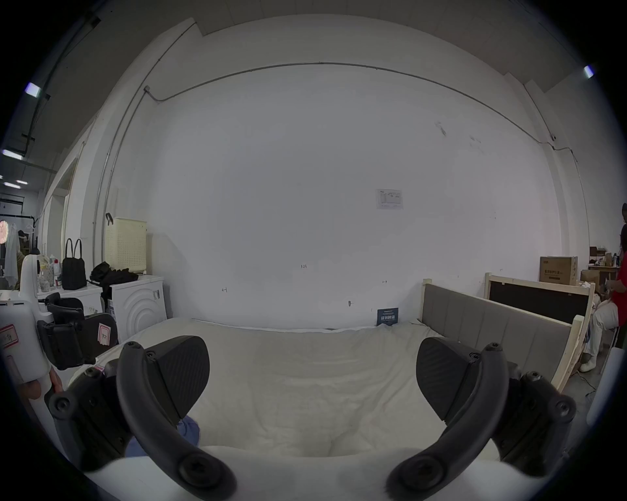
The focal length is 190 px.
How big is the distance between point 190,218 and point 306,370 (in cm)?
148.4

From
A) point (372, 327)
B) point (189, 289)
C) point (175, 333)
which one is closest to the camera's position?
point (175, 333)

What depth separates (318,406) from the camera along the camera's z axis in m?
0.515

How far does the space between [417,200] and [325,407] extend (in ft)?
5.064

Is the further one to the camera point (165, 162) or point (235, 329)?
point (165, 162)

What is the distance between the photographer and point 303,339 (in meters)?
1.093

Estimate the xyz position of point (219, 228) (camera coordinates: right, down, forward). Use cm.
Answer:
(-76.2, -18.3, 137.3)

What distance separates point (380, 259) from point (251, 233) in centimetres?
100.6

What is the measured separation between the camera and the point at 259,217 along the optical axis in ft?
4.488

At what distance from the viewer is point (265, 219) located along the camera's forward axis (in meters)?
1.367

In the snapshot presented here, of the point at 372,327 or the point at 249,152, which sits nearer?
the point at 372,327

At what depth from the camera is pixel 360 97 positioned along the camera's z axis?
4.525 feet

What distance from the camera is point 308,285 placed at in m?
1.355

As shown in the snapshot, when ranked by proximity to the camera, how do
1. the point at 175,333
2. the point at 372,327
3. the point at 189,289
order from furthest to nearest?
1. the point at 189,289
2. the point at 372,327
3. the point at 175,333

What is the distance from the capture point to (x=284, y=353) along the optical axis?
3.000 feet

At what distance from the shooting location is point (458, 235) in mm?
1347

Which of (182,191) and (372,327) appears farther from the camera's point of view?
(182,191)

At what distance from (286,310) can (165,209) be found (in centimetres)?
149.6

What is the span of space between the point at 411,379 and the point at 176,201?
83.99 inches

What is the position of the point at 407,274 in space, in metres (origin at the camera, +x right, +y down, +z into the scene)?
(0.747, 0.186, 1.346)

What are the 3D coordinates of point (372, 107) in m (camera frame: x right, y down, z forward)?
(0.565, -1.379, 1.377)

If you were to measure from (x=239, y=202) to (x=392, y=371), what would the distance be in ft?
4.935

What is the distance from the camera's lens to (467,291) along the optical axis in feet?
4.374
